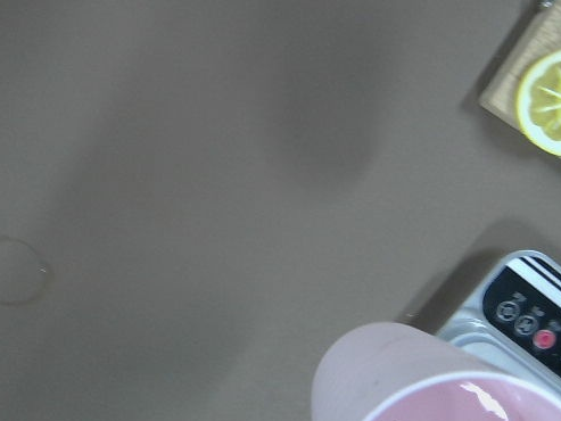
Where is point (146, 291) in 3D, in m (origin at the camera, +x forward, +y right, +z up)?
(0.328, -0.083, -0.050)

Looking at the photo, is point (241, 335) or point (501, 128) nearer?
point (501, 128)

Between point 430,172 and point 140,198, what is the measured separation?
0.17 m

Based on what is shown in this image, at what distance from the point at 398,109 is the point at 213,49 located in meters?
0.11

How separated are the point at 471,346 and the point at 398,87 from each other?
0.501 ft

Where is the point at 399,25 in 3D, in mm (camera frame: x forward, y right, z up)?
(300, 68, 106)

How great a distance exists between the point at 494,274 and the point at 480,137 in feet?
0.27

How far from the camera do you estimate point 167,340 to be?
0.33 m

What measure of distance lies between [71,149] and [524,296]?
0.914 ft

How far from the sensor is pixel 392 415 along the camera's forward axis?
21.5 centimetres

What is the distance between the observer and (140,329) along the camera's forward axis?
0.33m

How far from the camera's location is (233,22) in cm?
29.9

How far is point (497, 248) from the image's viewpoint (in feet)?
1.07

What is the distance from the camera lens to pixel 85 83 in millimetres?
305

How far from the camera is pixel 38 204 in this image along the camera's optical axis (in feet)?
1.04

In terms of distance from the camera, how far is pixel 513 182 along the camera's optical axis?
1.045 feet

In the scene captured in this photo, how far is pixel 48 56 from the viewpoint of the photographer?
30.2cm

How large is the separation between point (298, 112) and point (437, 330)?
0.529 feet

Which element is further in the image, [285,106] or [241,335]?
[241,335]

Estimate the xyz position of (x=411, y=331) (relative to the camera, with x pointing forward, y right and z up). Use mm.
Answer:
(208, 51, -47)
